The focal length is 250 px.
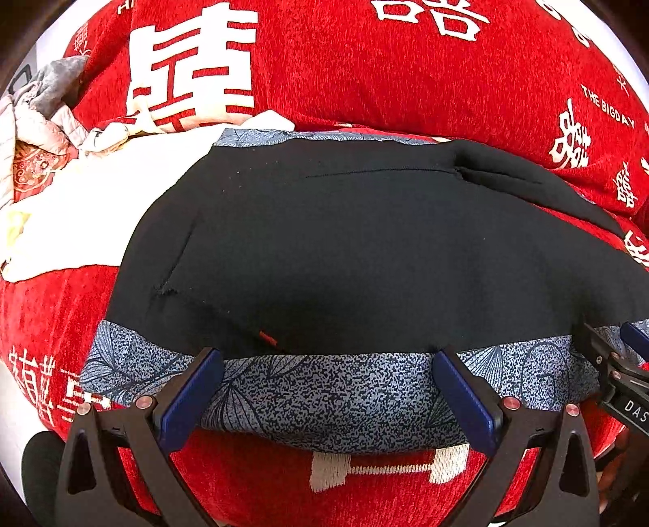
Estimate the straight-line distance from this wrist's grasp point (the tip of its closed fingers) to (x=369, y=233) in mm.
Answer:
63

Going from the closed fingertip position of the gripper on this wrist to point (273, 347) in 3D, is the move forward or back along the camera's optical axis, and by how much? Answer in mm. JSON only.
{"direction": "back", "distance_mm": 23}

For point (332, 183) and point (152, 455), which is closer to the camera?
point (152, 455)

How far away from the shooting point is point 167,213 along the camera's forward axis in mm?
155

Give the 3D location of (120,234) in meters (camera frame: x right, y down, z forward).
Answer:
(-0.195, -0.040, 0.175)

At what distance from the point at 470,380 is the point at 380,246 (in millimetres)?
82

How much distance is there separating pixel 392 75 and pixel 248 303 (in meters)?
0.416

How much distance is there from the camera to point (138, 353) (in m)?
0.102

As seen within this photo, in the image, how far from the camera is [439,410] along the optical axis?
0.090 m

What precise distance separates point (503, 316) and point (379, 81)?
398mm

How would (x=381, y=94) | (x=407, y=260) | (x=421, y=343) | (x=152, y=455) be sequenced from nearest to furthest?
(x=152, y=455), (x=421, y=343), (x=407, y=260), (x=381, y=94)

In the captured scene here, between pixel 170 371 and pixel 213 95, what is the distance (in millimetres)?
465

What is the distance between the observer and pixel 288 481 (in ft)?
0.290

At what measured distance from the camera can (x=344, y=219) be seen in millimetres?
140

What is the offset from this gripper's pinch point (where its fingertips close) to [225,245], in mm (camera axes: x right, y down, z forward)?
(-56, -52, 2)

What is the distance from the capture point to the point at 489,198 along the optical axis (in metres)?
0.166

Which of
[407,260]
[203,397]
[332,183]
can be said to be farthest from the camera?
[332,183]

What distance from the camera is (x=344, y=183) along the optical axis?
0.526 ft

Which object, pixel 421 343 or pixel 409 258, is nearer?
pixel 421 343

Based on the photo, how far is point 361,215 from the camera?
5.59 inches

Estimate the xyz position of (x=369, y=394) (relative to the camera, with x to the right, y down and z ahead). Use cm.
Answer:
(1.8, 4.9, 9.5)

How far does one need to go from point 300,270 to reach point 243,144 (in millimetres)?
253

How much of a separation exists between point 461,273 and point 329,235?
7.6cm

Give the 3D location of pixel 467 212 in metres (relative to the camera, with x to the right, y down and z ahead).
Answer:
(0.099, -0.045, 0.151)

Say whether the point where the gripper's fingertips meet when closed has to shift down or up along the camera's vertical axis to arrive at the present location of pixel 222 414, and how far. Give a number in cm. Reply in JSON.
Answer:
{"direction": "down", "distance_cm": 2.5}

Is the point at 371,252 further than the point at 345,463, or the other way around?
the point at 371,252

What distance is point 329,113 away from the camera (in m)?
0.370
